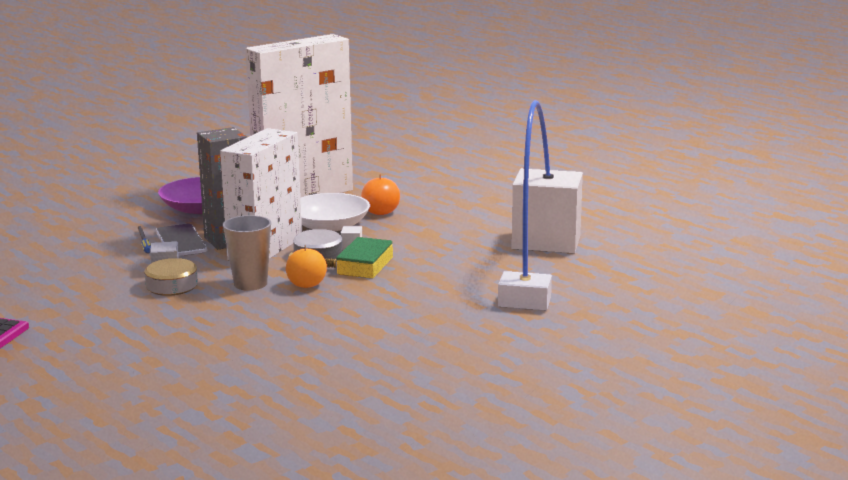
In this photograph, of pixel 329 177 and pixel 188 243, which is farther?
pixel 329 177

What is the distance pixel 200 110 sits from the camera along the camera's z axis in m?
3.24

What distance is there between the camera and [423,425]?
1.77 meters

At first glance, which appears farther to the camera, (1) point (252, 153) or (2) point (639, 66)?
(2) point (639, 66)

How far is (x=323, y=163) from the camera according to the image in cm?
261.2

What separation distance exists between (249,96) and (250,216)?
388 millimetres

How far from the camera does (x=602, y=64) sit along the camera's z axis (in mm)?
3651

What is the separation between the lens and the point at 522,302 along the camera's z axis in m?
2.11

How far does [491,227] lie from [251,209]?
0.46m

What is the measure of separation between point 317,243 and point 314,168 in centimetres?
33.8

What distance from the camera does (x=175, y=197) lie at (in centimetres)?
259.9

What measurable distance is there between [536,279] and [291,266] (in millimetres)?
399

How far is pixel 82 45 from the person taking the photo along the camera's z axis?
3.93 meters

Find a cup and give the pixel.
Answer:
(248, 250)

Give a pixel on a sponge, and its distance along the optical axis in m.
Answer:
(364,257), 2.243 m

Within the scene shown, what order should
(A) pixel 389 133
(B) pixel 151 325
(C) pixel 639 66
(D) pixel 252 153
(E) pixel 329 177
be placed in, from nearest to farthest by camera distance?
(B) pixel 151 325 < (D) pixel 252 153 < (E) pixel 329 177 < (A) pixel 389 133 < (C) pixel 639 66

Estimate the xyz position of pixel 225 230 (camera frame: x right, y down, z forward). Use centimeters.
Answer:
(-32.2, -1.5, 216.8)

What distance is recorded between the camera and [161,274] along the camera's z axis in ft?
7.13

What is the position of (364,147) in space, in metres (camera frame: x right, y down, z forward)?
(-0.131, -0.204, 2.945)
